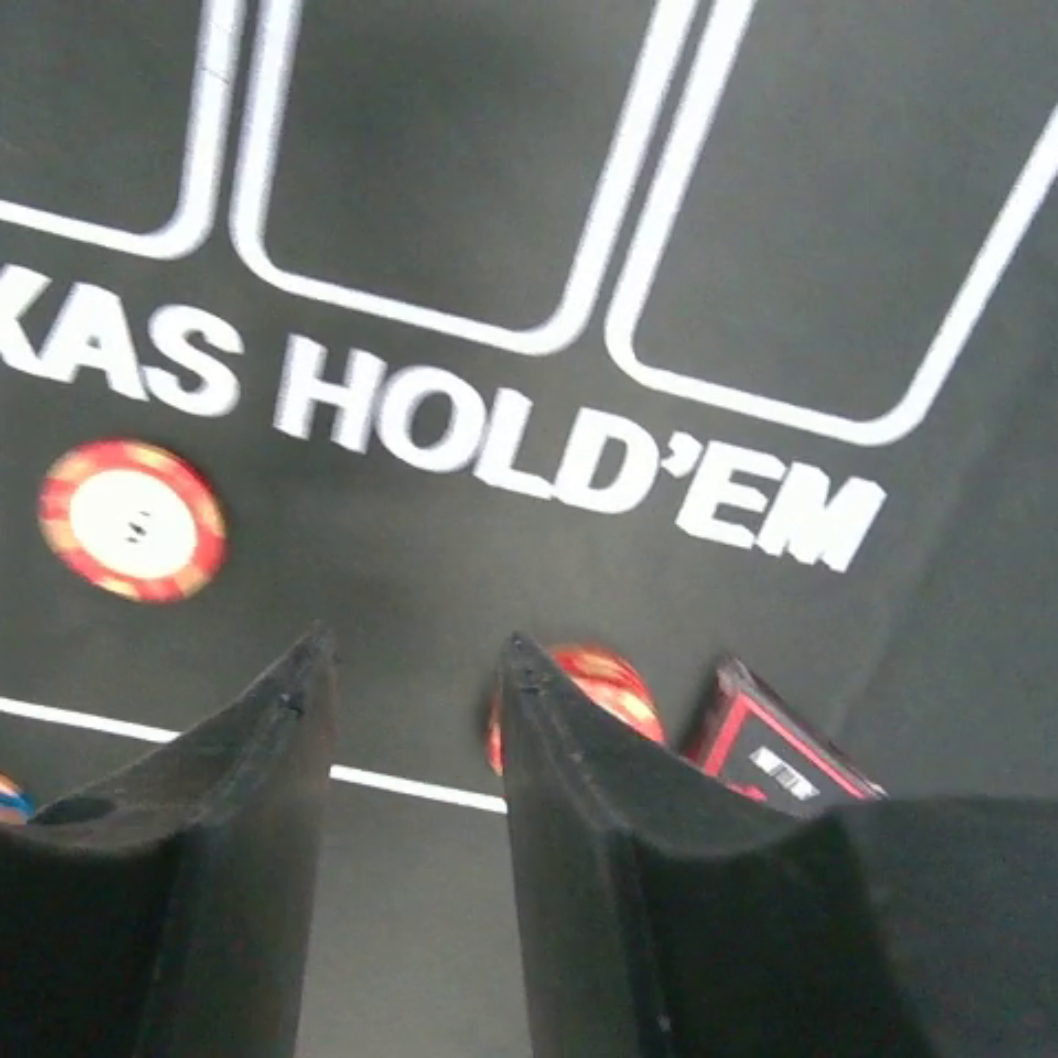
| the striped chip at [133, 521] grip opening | 0.043 metres |
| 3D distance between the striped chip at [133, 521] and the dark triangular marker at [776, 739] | 0.170 metres |
